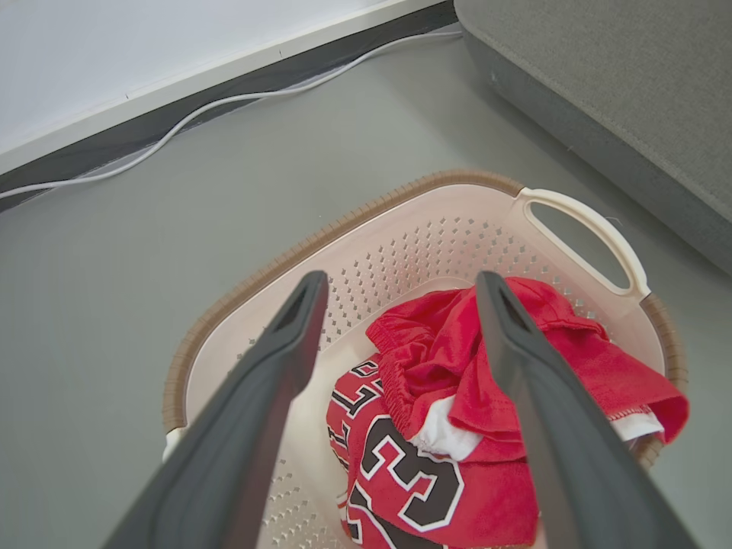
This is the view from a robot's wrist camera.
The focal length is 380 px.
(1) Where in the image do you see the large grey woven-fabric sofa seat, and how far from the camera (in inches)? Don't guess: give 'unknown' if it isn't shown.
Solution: (702, 114), 10.0 in
